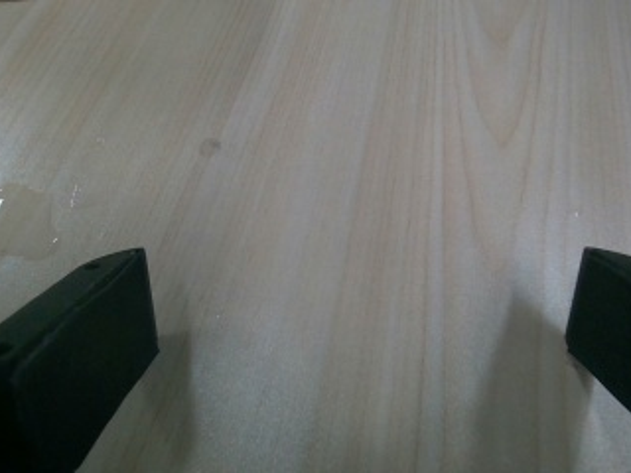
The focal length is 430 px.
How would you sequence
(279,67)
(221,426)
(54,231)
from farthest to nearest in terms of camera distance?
1. (279,67)
2. (54,231)
3. (221,426)

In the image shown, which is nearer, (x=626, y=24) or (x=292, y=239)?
(x=292, y=239)

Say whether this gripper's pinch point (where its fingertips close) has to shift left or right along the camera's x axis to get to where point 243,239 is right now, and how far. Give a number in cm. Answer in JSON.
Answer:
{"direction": "left", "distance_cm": 2.8}

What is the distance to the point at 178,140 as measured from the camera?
122 mm

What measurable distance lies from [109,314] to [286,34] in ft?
0.362

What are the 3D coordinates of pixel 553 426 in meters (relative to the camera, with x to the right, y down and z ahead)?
(0.049, 0.040, 0.088)

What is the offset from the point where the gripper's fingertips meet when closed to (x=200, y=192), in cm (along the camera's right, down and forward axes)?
(-4.1, -1.9, 0.1)

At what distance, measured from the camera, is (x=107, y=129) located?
0.124 meters

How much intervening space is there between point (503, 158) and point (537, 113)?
2.1cm

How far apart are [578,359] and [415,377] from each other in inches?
1.41

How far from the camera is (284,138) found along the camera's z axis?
122 millimetres

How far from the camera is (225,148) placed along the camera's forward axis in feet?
0.396

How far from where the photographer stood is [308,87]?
0.131 m

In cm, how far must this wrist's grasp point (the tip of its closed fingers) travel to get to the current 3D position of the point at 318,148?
3.4

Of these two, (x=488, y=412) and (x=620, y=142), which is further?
(x=620, y=142)

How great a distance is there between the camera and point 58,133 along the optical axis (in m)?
0.123

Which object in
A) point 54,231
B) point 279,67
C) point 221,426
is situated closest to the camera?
point 221,426

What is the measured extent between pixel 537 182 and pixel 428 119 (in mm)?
35

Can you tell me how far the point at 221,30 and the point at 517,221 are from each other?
4.38 inches

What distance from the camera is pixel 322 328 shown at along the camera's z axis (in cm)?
9.8

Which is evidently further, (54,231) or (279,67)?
(279,67)

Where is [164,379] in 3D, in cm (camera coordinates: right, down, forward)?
(-3.3, 3.1, 9.3)

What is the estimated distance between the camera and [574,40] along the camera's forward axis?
141 mm

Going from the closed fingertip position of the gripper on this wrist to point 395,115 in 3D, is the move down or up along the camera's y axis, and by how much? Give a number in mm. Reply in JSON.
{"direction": "up", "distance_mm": 43}

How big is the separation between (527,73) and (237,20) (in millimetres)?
97

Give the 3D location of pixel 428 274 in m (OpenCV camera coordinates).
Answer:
(0.027, 0.009, 0.103)

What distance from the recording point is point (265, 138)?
0.122 meters
